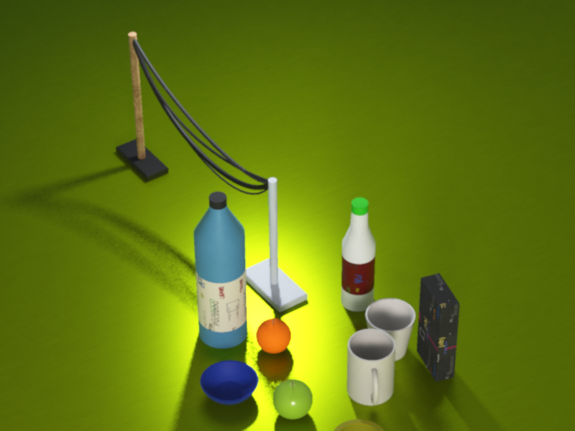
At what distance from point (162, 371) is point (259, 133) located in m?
0.718

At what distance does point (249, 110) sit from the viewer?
359.7 cm

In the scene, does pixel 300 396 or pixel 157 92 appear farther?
pixel 157 92

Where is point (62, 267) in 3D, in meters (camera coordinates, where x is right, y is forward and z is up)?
(-0.424, 3.209, -0.098)

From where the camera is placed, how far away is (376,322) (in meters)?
3.024

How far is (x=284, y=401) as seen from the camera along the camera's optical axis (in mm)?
2861

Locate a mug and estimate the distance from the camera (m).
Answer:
[371, 366], 2.865 m

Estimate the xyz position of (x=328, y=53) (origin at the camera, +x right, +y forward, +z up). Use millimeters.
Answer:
(91, 3764, 359)

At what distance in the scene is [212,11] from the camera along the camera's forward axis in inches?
153.54

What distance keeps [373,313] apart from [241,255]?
268mm

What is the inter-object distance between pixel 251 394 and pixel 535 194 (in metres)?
0.803

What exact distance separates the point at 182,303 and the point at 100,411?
303mm

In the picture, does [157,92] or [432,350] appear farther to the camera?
[157,92]

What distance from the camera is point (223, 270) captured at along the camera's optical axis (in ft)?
9.579

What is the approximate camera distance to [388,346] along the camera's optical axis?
2922 millimetres

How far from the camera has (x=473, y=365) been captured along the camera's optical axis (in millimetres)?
2997

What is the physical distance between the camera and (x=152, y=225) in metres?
3.305

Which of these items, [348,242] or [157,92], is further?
[157,92]
